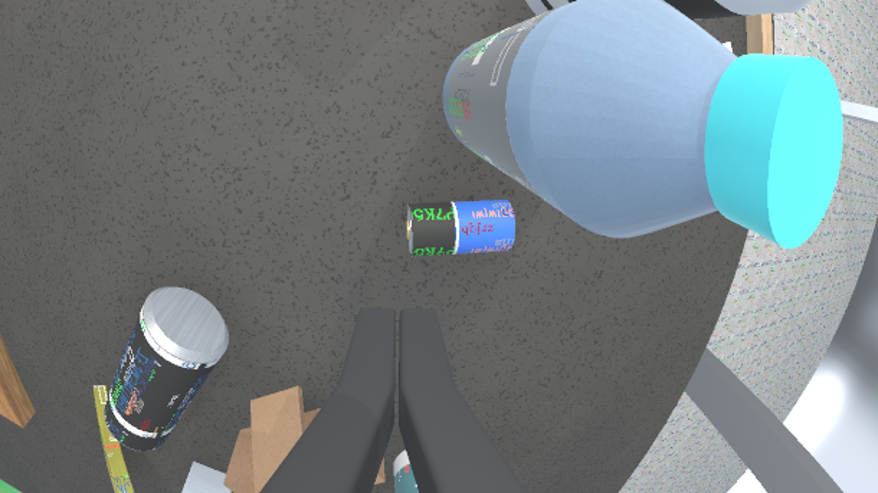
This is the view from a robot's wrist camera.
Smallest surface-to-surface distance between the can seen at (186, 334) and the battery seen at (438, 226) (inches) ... 4.5
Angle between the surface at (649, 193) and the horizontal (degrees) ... 59
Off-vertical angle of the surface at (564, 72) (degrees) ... 31
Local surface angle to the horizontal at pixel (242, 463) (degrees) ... 90
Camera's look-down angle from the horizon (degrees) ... 65
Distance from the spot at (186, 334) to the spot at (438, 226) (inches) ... 5.5
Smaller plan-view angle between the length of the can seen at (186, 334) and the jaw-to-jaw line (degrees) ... 51
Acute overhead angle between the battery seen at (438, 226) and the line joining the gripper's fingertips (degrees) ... 2
